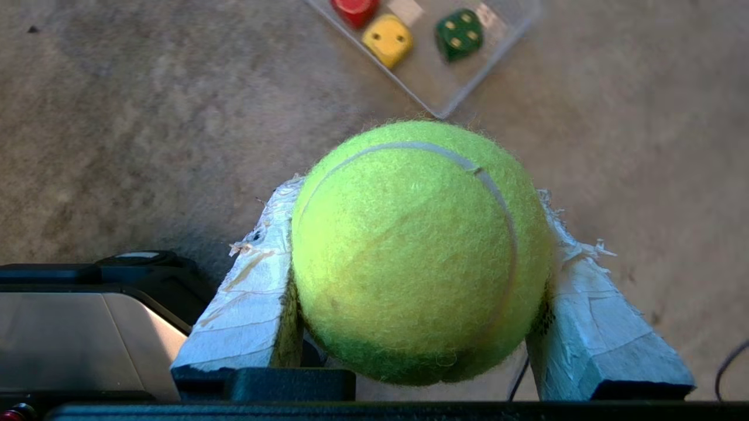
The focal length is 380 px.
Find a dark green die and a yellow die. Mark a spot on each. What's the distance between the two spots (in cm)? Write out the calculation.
Dark green die: pixel (459, 34), depth ~ 46.4 cm
Yellow die: pixel (388, 38), depth ~ 46.8 cm
Offset in the image plane ~ 8.9 cm
Depth offset = 46.8 - 46.4 = 0.4 cm
Straight-line distance = sqrt(offset in the image plane**2 + depth offset**2) = sqrt(8.9**2 + 0.4**2) = 8.9 cm
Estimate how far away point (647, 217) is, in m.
0.554
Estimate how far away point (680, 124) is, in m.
0.531
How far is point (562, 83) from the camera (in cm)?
52.3
